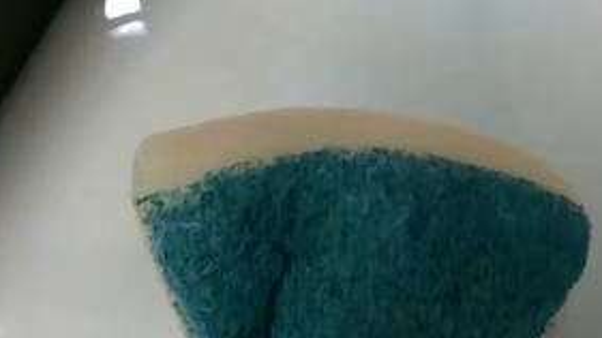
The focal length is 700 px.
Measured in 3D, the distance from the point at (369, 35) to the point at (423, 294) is 7 cm.
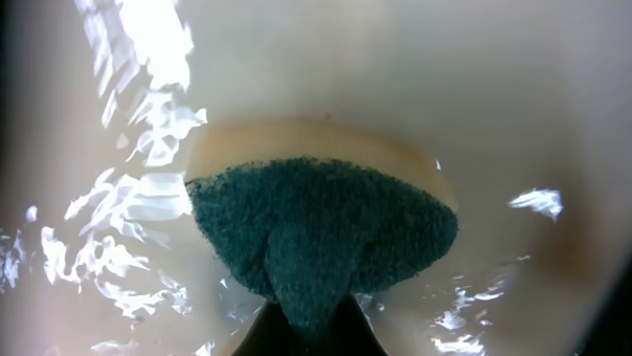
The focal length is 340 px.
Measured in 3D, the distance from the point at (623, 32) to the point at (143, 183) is 12 cm.
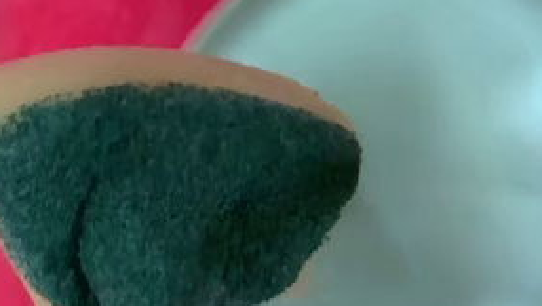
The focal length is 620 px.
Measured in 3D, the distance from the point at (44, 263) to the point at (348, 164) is 5 cm.
